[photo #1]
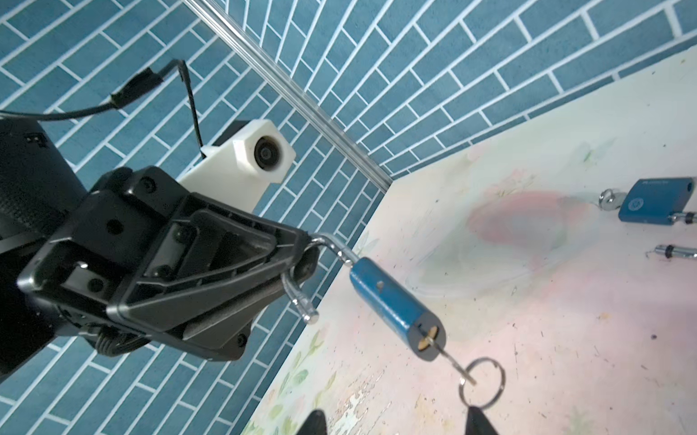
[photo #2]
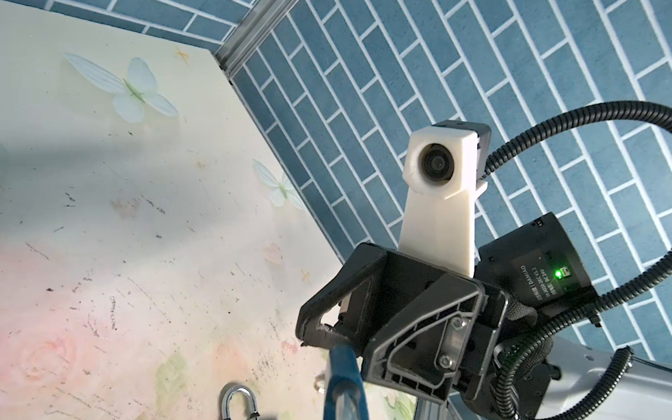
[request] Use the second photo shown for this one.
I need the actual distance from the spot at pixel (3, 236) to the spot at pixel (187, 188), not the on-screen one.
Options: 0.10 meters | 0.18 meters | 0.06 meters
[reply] 0.18 meters
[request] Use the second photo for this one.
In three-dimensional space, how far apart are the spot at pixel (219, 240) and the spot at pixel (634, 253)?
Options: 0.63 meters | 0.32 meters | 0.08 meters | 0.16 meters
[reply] 0.63 meters
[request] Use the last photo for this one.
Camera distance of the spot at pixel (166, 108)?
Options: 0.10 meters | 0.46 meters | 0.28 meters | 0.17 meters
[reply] 0.46 meters
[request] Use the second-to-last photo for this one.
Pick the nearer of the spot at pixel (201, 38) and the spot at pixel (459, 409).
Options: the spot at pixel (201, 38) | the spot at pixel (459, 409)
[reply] the spot at pixel (459, 409)
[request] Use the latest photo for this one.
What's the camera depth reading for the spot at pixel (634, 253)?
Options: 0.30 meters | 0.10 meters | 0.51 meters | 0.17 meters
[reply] 0.51 meters
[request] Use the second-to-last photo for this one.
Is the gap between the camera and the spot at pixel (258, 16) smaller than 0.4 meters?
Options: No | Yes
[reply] No
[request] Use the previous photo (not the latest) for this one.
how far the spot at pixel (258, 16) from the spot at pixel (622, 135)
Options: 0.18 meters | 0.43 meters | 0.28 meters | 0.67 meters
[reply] 0.67 meters
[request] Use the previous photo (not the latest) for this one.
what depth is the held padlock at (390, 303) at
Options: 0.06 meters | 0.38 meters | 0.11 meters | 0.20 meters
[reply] 0.11 meters
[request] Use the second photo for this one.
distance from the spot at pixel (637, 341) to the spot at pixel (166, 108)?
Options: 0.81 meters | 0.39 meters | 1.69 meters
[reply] 0.81 meters
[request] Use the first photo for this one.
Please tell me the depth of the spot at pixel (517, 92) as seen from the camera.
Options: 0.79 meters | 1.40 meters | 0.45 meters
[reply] 0.45 meters
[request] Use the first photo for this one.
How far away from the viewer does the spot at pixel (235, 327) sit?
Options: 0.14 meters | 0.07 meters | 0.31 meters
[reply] 0.14 meters
